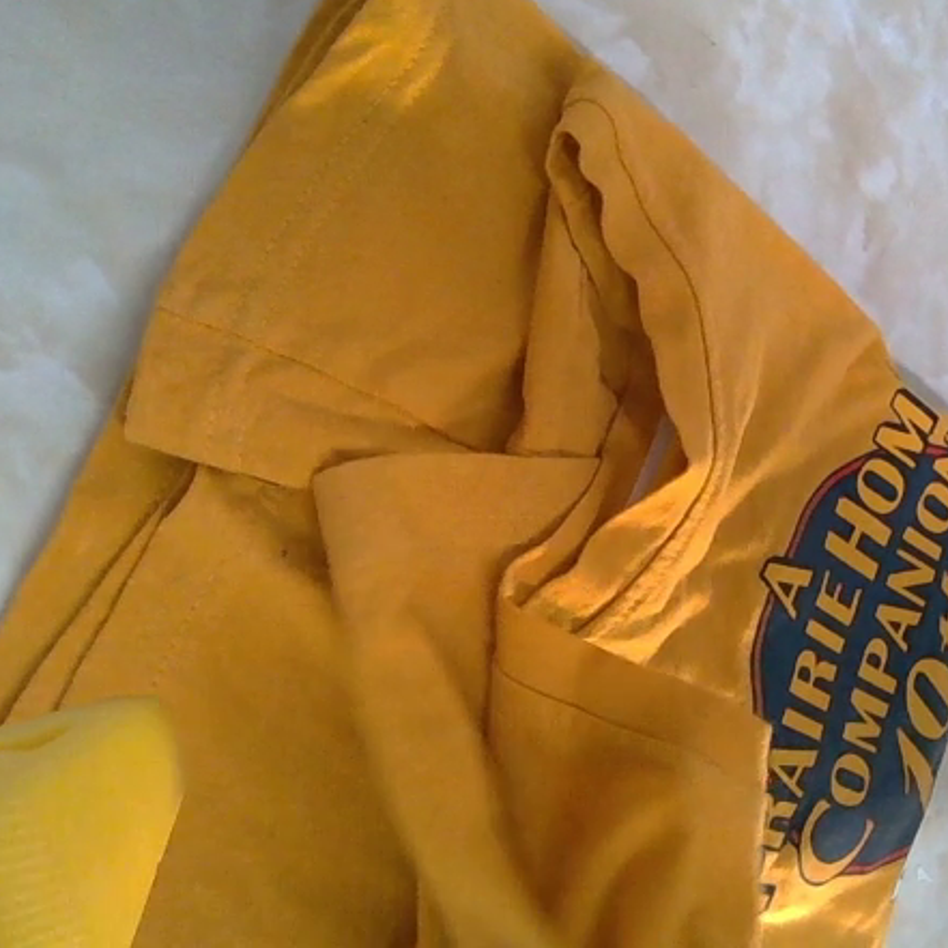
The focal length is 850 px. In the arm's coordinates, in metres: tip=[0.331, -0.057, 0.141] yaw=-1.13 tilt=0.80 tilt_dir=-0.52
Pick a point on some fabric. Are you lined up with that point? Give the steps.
Fabric: pixel (542, 555)
Spot straight below the gripper: (246, 581)
Error right in the picture ≈ 0.067 m
Error up in the picture ≈ 0.002 m
Picture right, in the arm's axes = (cos(yaw), sin(yaw)) = (cos(-1.13), sin(-1.13)) = (0.427, -0.904)
Picture up, in the arm's axes = (-sin(yaw), cos(yaw)) = (0.904, 0.427)
Move = error right * picture right + error up * picture up = 0.067 * (0.427, -0.904) + 0.002 * (0.904, 0.427) = (0.030, -0.060) m
New position = tip + move = (0.331, -0.057) + (0.030, -0.060) = (0.361, -0.117) m
Length of the move = sqrt(0.030^2 + (-0.060)^2) = 0.067 m
Lined up (within 0.02 m)? 0.067 >= 0.02, so no
